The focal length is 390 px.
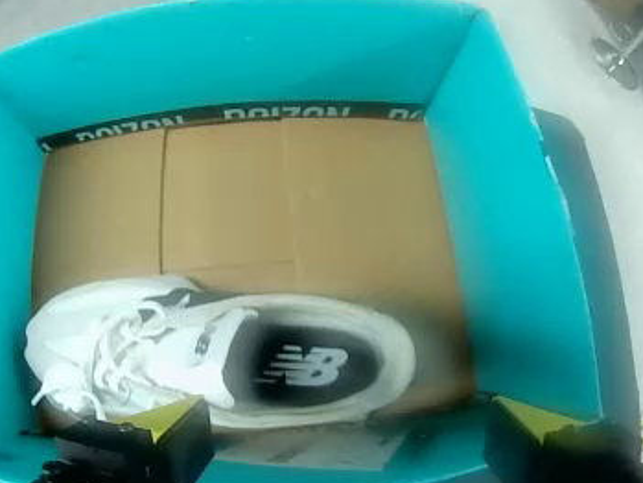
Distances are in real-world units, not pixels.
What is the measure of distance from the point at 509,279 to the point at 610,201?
4.947 feet

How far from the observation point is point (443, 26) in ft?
0.81

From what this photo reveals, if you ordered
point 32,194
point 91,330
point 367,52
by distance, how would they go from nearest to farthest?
point 91,330 < point 367,52 < point 32,194

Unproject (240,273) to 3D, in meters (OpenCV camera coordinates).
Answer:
(-0.067, 0.026, 0.314)

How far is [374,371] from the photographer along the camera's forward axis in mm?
197

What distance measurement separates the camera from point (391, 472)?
155 millimetres

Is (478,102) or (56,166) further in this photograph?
(56,166)

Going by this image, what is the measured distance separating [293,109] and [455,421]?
0.29 metres

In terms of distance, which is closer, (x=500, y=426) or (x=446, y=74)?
(x=500, y=426)

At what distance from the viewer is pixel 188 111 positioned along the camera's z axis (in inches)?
12.84

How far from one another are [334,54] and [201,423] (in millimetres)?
267

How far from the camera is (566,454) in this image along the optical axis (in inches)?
2.27

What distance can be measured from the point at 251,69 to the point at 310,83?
5.3 cm

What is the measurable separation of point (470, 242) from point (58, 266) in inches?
14.32

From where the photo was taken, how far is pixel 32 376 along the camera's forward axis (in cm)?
25.9

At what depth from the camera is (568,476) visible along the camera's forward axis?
55 millimetres

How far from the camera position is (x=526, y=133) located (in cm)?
21.0

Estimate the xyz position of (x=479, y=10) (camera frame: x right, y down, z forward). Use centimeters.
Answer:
(11.1, -17.1, 23.1)

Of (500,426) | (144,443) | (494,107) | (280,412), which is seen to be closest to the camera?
(144,443)

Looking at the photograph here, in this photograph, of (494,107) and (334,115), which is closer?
(494,107)

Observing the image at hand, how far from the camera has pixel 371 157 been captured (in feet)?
1.15

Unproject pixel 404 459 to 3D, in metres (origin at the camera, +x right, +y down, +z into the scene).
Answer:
(0.040, 0.109, 0.170)

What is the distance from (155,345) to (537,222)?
0.24m
